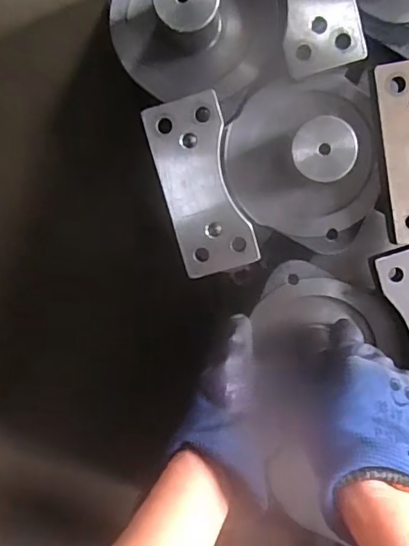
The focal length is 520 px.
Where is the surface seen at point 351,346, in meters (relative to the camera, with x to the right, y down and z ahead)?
(0.109, 0.054, 0.388)

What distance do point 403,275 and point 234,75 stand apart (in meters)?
0.220

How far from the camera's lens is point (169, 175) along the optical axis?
0.423 metres

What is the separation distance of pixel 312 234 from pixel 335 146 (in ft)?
0.300

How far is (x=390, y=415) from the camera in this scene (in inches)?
14.09

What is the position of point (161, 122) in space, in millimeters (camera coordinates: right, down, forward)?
(-35, -123, 420)

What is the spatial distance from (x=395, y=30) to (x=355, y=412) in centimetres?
32.7

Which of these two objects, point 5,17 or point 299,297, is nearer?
point 299,297

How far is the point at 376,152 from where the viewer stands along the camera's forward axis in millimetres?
436

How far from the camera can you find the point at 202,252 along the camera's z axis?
0.434 meters

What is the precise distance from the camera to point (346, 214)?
446 mm

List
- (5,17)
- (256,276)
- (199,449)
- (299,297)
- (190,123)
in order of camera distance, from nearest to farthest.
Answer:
(199,449)
(190,123)
(299,297)
(256,276)
(5,17)

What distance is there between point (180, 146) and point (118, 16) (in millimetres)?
127

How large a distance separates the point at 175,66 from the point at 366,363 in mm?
289

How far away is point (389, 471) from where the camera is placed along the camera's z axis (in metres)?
0.335

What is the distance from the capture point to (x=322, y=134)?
383 millimetres

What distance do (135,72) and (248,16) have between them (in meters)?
0.107

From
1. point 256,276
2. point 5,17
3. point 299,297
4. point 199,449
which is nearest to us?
point 199,449

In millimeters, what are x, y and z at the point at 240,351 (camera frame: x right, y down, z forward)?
(29, 62, 417)

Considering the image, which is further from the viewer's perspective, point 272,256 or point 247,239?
point 272,256

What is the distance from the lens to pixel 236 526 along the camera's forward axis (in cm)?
107.5

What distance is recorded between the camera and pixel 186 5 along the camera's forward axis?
372 mm

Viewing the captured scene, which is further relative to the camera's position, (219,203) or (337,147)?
(219,203)
